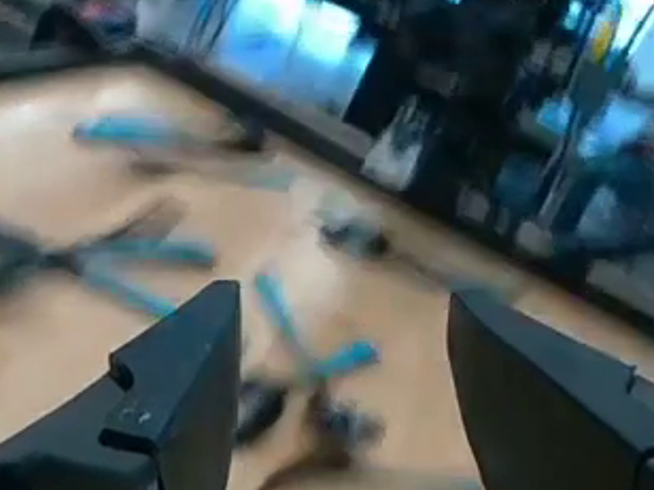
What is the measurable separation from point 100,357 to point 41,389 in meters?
0.039

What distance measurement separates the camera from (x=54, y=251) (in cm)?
38.3

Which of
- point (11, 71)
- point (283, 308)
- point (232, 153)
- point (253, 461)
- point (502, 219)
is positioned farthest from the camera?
point (502, 219)

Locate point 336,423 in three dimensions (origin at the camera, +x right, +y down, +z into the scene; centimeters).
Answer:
(0.4, 9.5, 37.5)

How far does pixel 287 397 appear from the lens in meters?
0.378

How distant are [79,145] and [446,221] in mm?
400

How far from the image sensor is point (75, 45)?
676 mm

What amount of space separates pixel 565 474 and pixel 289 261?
1.477 ft

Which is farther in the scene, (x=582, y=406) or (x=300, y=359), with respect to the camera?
(x=300, y=359)

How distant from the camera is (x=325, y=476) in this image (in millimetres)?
343

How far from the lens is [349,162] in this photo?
754 millimetres

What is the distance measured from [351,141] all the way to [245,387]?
1.698ft

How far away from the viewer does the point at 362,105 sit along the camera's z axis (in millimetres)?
1242

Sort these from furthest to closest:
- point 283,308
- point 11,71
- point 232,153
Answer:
point 232,153 > point 11,71 > point 283,308

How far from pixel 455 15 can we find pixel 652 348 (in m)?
0.418

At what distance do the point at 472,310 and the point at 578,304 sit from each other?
0.697m

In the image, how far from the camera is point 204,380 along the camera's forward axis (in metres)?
0.079

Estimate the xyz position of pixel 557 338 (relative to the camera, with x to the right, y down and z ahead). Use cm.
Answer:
(2.8, 1.1, 8.7)

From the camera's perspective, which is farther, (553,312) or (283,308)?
(553,312)

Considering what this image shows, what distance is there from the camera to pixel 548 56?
0.526 m

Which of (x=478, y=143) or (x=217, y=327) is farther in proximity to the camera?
(x=478, y=143)

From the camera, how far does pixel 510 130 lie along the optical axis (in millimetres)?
703

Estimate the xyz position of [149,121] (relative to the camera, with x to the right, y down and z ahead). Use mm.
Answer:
(-165, -114, 625)
